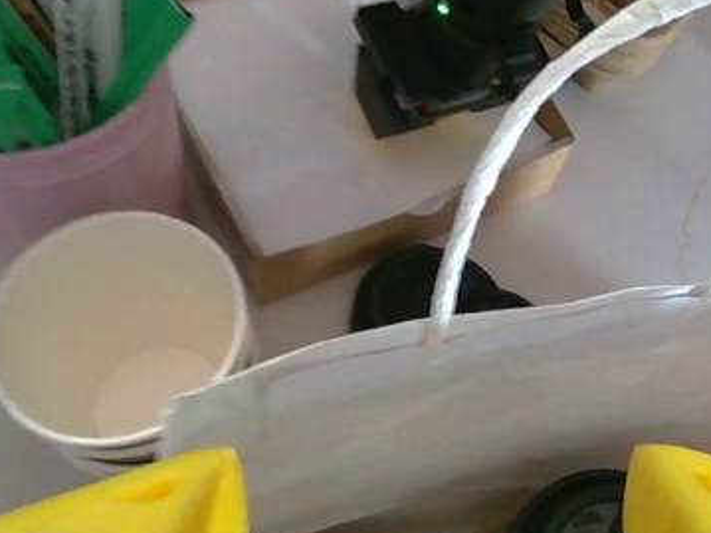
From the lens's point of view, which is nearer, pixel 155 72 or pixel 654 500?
pixel 654 500

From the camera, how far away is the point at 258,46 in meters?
0.508

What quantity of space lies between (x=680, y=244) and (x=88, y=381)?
370mm

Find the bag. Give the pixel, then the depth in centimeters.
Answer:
(583, 377), 23.6 centimeters

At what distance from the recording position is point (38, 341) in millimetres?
311

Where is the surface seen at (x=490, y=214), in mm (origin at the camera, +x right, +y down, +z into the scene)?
(87, -34, 499)

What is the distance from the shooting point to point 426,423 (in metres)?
0.236

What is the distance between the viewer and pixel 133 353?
1.261 feet

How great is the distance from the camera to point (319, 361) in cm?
16.8

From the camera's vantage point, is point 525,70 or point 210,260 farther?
point 525,70

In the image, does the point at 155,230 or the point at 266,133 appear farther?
the point at 266,133

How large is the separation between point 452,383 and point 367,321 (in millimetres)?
222

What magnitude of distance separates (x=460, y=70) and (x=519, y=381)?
203 millimetres

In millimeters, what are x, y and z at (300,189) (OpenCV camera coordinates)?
(-32, -46, 458)

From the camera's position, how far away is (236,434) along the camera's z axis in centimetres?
18.6

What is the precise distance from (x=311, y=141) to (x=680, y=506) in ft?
1.373

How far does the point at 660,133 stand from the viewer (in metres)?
0.549

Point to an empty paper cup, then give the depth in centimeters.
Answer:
[115, 349], 37.2 centimeters

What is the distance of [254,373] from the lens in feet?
0.531
